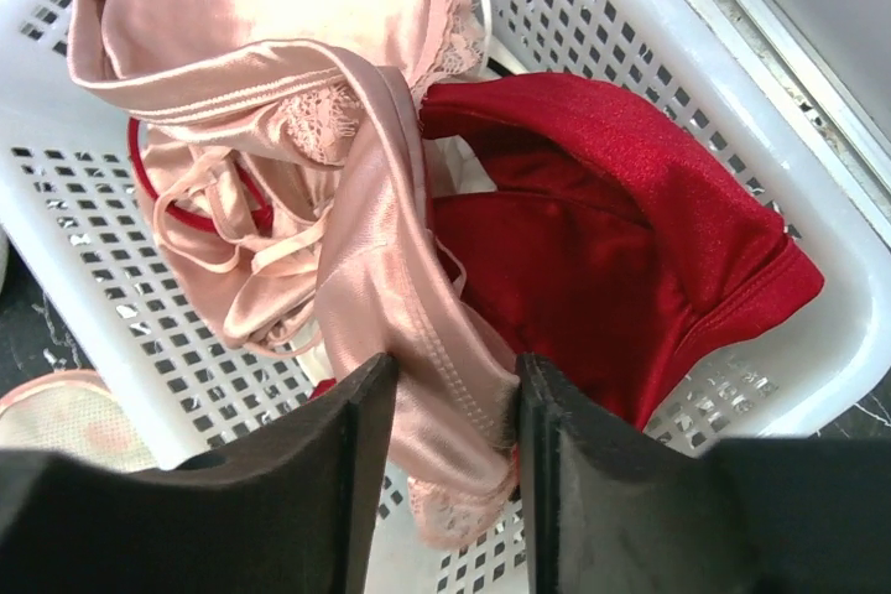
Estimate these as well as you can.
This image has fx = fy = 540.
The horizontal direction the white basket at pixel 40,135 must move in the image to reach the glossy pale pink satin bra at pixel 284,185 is right.
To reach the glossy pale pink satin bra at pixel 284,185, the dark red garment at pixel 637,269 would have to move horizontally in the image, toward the left.
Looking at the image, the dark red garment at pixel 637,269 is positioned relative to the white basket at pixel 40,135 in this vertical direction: down.
